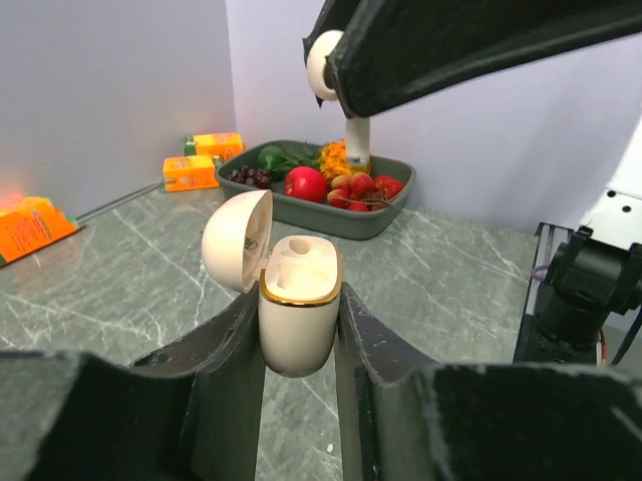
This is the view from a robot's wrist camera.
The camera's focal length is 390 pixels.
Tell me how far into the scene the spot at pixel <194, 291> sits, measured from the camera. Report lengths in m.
0.546 meters
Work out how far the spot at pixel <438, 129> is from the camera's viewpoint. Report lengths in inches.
29.0 inches
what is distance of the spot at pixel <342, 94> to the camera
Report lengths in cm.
8.2 centimeters
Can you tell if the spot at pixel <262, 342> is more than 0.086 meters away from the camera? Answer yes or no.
Yes
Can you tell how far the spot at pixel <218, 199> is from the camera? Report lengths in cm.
77.6 centimeters
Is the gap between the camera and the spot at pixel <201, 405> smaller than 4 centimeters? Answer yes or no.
No
